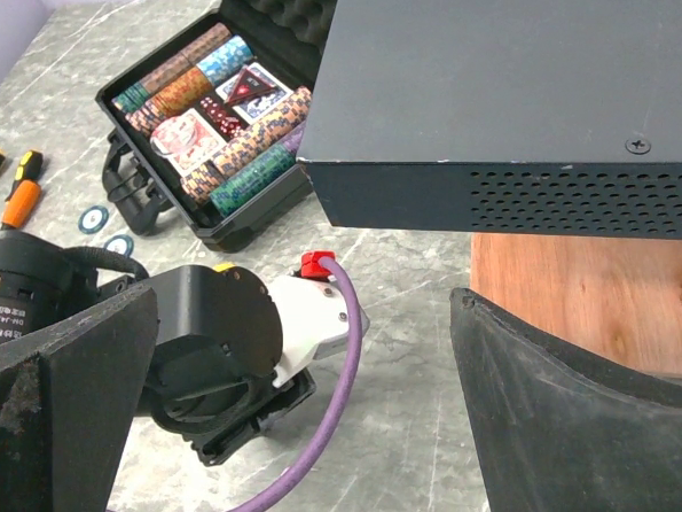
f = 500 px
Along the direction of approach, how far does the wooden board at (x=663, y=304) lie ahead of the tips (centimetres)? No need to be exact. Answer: approximately 13 cm
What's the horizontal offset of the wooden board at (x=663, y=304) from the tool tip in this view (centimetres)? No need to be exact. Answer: right by 28 cm
